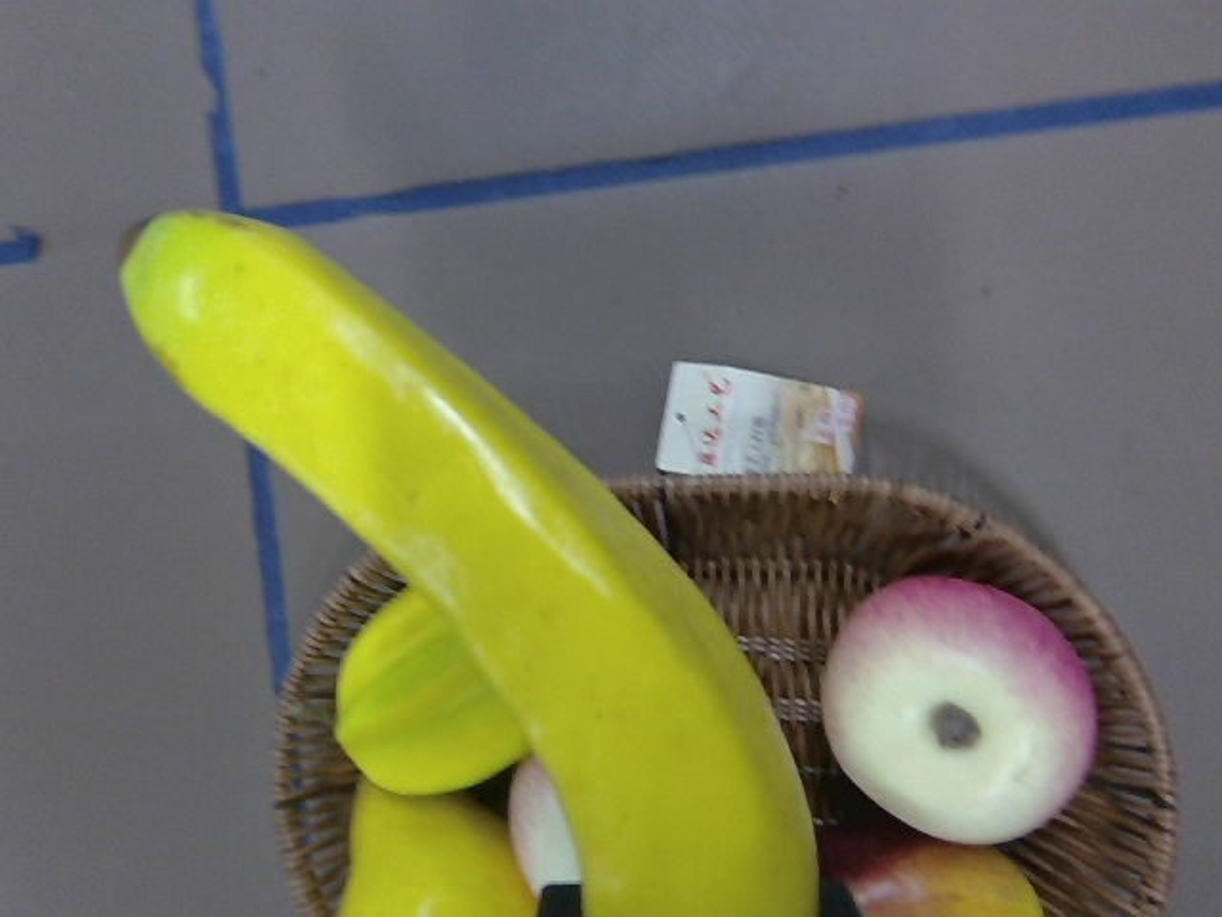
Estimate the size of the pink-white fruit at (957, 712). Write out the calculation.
Actual span: about 7.6 cm
Edge pixels: (897, 817), (1022, 602)
Span in pixels = sqrt((1022 - 897)^2 + (817 - 602)^2) = 249 px
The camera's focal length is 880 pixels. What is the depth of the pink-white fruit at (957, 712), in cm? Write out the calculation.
Depth = focal length * actual span / span in pixels = 880 * 7.6 / 249 = 26.9 cm
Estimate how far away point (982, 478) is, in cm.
33.2
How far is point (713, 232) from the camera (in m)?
0.339
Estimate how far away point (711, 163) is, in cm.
33.8
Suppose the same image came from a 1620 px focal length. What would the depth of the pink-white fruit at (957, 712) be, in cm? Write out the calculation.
Depth = focal length * actual span / span in pixels = 1620 * 7.6 / 249 = 49.4 cm
